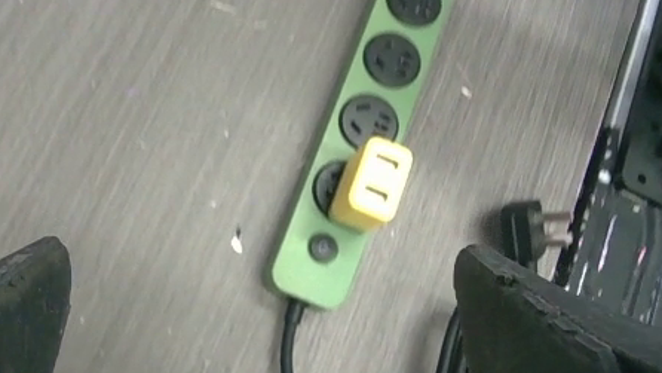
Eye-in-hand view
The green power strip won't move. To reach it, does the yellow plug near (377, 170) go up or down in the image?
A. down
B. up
A
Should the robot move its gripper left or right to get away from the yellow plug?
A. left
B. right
A
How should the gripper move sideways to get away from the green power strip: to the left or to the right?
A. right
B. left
B
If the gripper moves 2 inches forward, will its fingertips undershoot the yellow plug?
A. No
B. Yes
B
